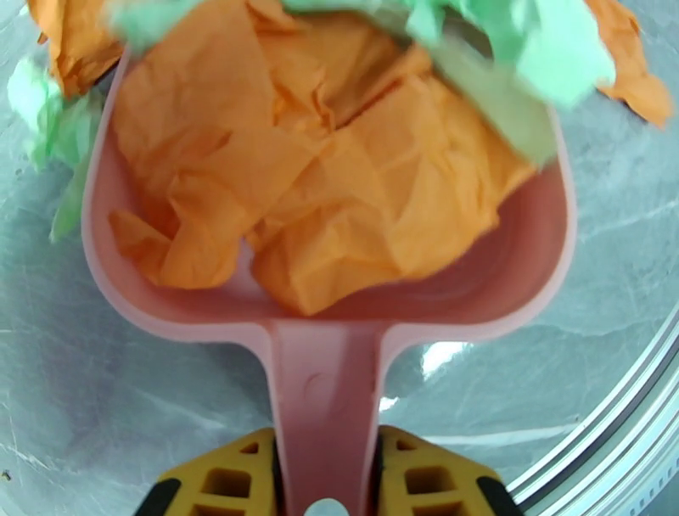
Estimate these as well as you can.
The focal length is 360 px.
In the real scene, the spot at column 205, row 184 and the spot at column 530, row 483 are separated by 19.2 cm, point to point.
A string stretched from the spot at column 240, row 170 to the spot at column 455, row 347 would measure 9.5 cm.
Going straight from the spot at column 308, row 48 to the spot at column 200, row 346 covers 11.0 cm.
